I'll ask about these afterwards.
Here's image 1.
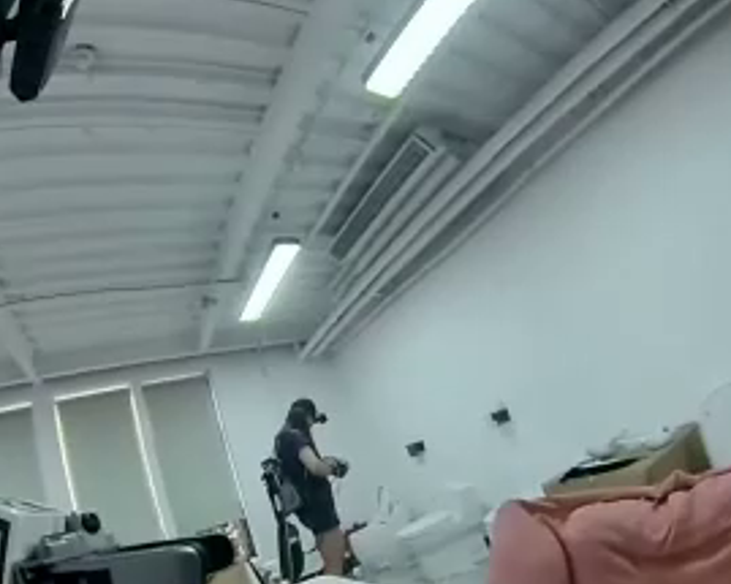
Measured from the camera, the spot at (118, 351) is 3.75 m away.
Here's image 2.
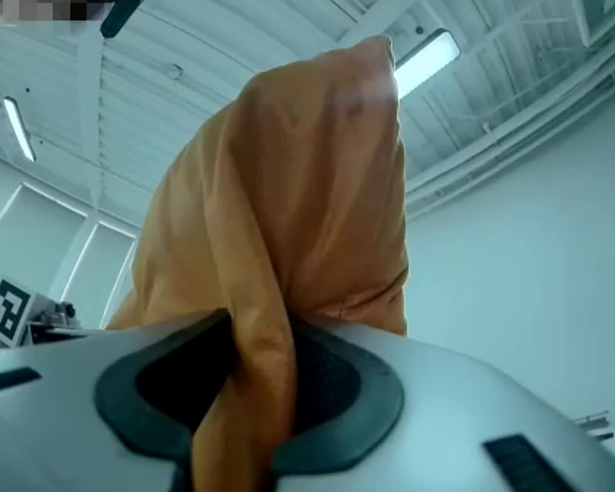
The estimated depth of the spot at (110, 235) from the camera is 3.00 m.
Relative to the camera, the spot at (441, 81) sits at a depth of 1.32 m.
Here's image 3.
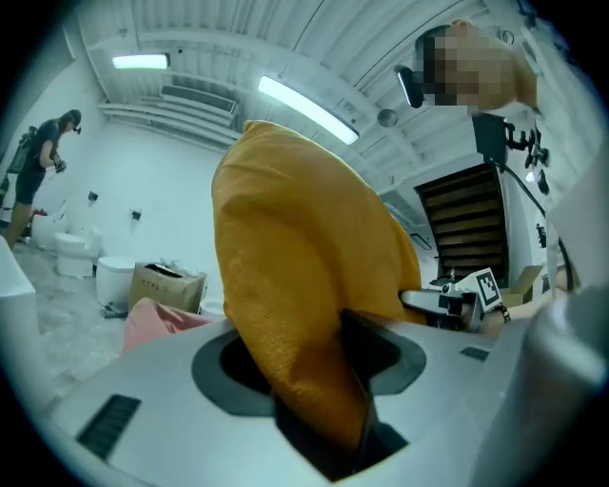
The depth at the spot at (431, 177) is 1.52 m.
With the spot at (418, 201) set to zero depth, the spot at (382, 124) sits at -1.04 m.
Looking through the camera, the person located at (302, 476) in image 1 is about 2.30 m away.
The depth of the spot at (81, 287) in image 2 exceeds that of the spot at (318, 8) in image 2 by 1.59 m.
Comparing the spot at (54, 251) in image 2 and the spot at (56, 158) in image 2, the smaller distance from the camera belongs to the spot at (56, 158) in image 2.
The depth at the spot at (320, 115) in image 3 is 1.17 m.
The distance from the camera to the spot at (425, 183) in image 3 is 1.73 m.
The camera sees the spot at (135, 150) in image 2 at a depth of 1.87 m.
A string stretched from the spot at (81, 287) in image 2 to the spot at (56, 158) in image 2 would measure 2.17 m.
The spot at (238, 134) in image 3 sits 1.59 m from the camera.
